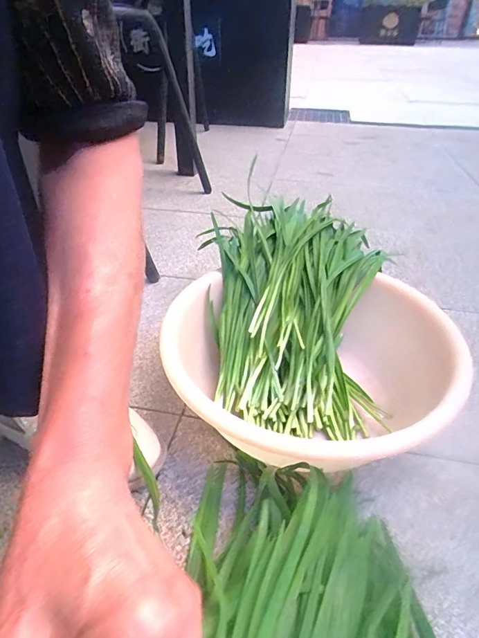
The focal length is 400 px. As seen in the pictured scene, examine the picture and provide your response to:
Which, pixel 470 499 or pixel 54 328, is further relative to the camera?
pixel 470 499

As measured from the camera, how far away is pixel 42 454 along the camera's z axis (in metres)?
0.188

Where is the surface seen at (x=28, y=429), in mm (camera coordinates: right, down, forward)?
(-202, 106, 385)

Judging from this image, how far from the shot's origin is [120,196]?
0.252 m

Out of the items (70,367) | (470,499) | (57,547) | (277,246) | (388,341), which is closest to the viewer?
(57,547)

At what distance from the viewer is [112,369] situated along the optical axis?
224 millimetres

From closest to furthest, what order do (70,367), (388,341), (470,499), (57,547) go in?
(57,547) → (70,367) → (470,499) → (388,341)

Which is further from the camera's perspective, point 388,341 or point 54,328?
point 388,341

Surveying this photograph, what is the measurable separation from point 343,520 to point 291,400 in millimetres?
128

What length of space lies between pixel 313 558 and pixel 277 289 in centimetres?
28.5

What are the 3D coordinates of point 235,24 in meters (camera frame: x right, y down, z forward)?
(-0.015, -1.164, 1.589)

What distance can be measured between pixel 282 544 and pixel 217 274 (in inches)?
12.92

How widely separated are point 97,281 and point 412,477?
0.370 m

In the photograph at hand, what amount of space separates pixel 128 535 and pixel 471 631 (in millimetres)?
304

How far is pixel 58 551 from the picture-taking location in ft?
0.525

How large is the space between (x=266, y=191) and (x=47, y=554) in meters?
1.102

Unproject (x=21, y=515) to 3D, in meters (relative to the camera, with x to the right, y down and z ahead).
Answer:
(-0.094, 0.085, 0.174)

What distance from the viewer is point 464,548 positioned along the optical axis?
362 millimetres

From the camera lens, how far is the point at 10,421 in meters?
0.388

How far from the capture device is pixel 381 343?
0.488m

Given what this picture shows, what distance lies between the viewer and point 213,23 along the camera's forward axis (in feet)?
5.389

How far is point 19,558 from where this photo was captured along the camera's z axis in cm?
16.2

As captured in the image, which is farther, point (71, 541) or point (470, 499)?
point (470, 499)
